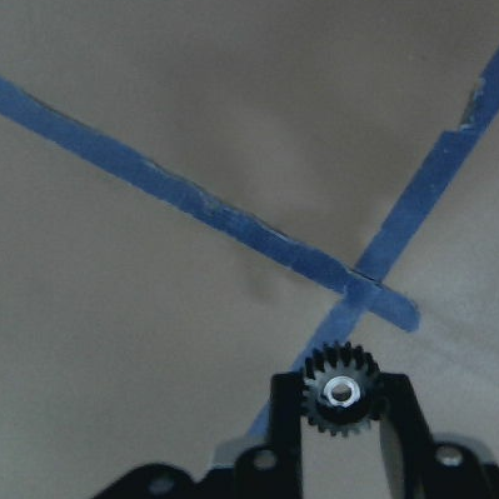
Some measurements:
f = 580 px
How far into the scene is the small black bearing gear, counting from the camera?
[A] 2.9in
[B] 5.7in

[B]

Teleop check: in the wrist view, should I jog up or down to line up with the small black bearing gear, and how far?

Up: 0.6in

